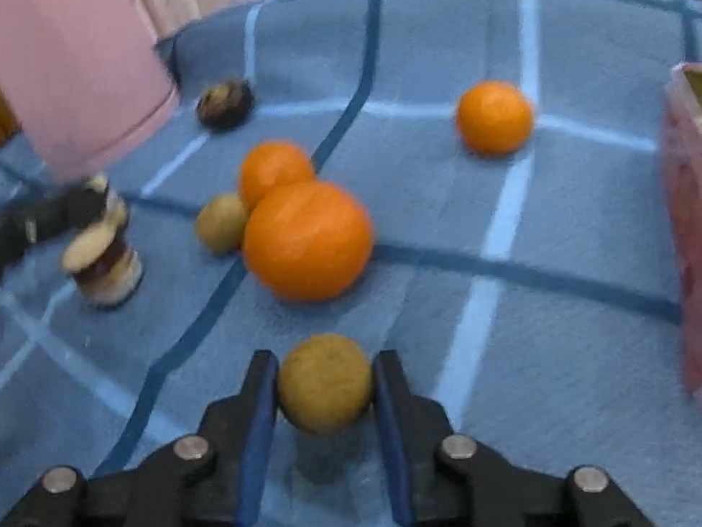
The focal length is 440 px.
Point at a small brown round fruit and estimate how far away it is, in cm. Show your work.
Location: (324, 377)
Endpoints: (318, 335), (330, 433)
Size in the image = √((330 - 318)² + (433 - 335)²) = 99 px
Physical size ≈ 2.6 cm
Depth = focal length · physical size / size in the image = 440 · 2.6 / 99 = 11.6 cm
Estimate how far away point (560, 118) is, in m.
0.205
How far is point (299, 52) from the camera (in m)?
0.298
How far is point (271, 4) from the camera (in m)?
0.311
